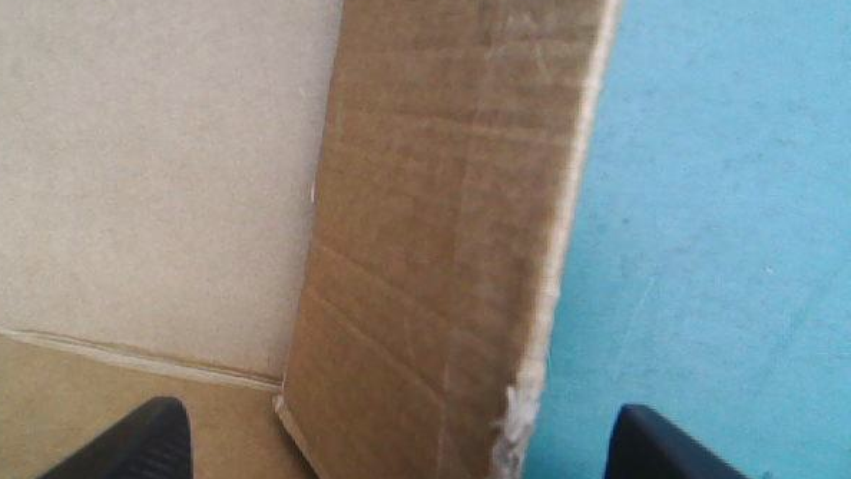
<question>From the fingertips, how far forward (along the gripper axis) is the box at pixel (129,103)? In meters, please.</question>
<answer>Approximately 0.113 meters</answer>
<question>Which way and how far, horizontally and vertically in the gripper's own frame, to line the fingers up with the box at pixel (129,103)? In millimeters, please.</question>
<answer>80 millimeters left / 43 millimeters up</answer>
